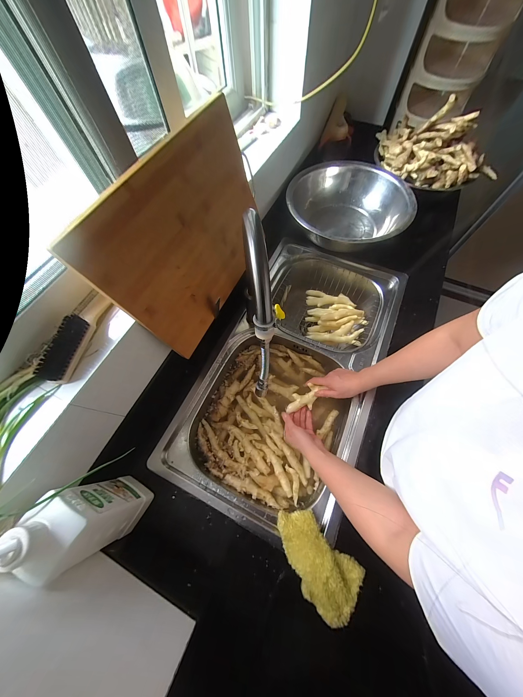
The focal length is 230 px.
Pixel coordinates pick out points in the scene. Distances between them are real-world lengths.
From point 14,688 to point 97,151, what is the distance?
2.017 ft

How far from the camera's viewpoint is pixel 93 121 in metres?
0.321

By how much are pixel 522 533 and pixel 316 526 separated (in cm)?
35.4

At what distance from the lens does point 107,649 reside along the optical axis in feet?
0.825

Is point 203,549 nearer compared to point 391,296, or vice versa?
point 203,549

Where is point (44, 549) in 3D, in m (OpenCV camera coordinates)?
(-0.253, 0.235, 0.263)

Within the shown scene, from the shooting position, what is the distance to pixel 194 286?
45.1 centimetres

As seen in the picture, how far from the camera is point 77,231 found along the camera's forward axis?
0.289m

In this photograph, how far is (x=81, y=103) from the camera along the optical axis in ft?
0.992

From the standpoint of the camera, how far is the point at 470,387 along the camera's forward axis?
10.23 inches

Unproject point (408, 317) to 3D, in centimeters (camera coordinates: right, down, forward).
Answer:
(41.2, -8.8, 63.2)

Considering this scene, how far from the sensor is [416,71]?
968 mm

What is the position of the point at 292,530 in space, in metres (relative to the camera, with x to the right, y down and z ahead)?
(0.059, 0.349, 0.431)

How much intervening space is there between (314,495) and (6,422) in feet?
1.852

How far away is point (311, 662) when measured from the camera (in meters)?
0.348

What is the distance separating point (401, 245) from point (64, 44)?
1055 mm

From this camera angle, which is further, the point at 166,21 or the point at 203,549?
the point at 166,21

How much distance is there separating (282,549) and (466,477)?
36.6cm

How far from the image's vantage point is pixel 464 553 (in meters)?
0.193

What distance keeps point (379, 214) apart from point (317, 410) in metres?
0.687

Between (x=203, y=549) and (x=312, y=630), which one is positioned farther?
(x=203, y=549)

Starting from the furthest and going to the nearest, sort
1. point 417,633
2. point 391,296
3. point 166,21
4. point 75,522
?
1. point 166,21
2. point 391,296
3. point 417,633
4. point 75,522

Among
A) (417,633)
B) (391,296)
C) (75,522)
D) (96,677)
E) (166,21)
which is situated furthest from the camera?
(166,21)
